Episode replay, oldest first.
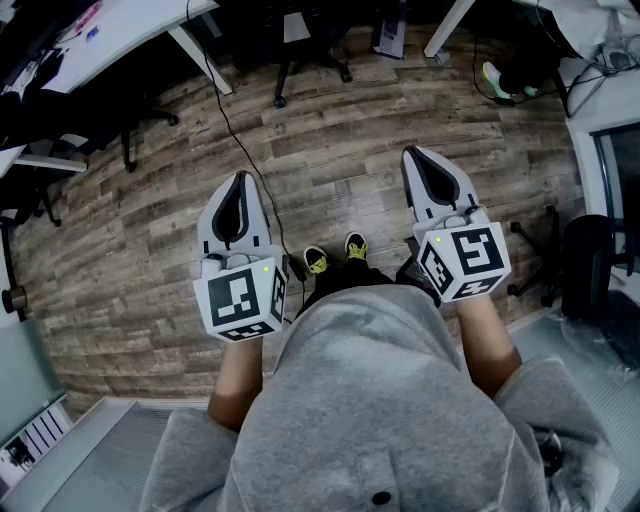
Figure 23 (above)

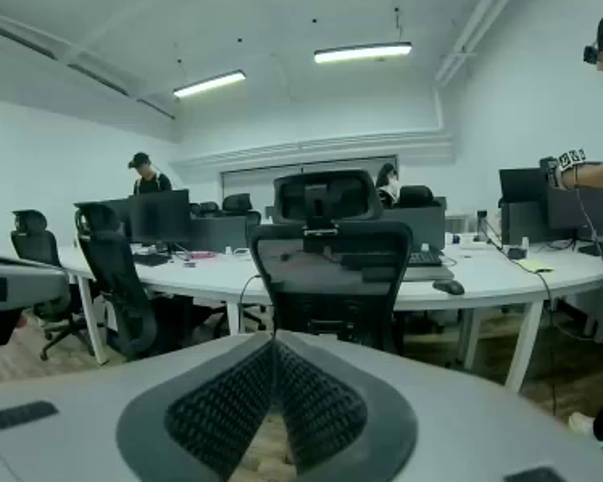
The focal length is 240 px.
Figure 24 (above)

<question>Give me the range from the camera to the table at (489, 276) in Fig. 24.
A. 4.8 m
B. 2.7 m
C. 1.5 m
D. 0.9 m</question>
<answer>D</answer>
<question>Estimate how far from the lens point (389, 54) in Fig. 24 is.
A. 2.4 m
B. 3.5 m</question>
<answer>A</answer>
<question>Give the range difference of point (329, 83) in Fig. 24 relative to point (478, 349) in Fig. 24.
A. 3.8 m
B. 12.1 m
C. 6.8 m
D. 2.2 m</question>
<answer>D</answer>
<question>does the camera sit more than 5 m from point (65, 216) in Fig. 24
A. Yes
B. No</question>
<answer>B</answer>
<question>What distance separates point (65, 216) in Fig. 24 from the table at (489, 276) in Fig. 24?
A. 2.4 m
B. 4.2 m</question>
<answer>B</answer>
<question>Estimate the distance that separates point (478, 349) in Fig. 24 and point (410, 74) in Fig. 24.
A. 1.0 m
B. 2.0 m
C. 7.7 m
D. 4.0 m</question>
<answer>D</answer>
